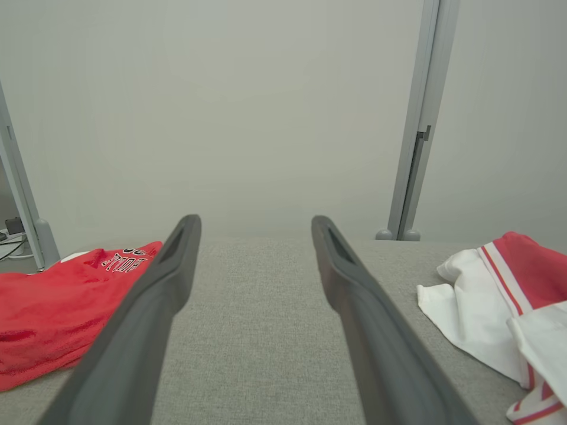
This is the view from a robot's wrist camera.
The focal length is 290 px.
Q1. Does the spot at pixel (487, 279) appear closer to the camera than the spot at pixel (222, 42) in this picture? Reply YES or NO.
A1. YES

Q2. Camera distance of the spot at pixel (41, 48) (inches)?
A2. 23.5 inches

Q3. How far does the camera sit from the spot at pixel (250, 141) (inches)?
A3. 26.7 inches

